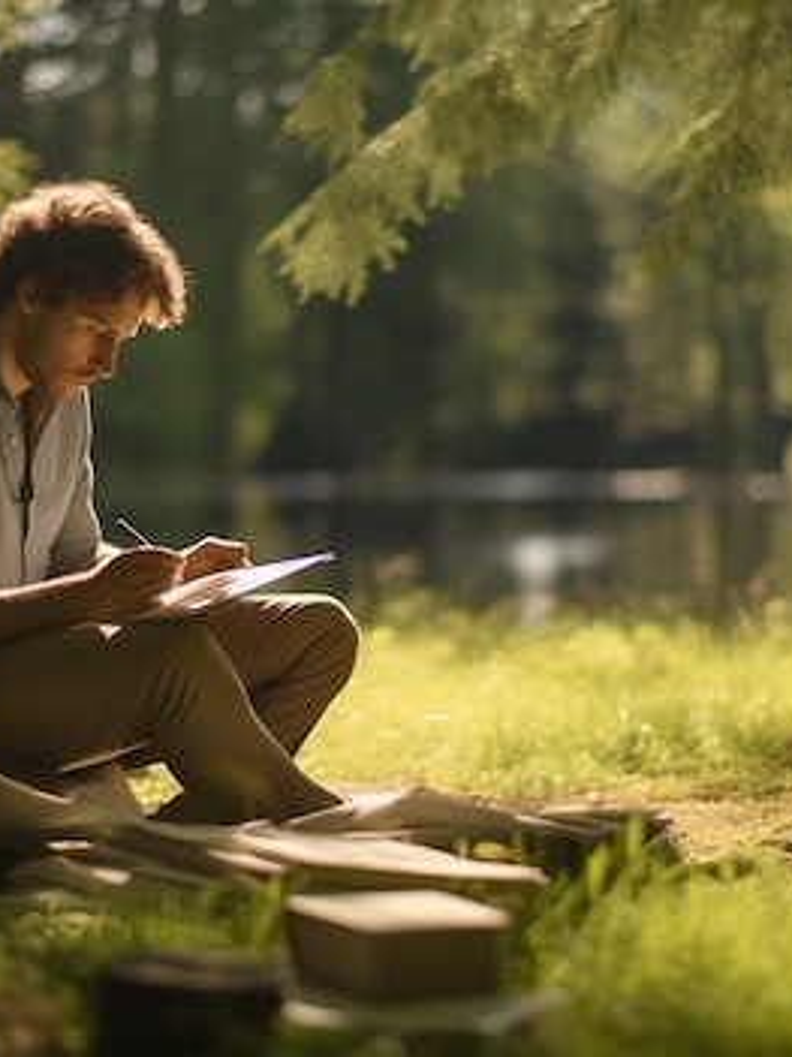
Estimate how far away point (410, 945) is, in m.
3.178
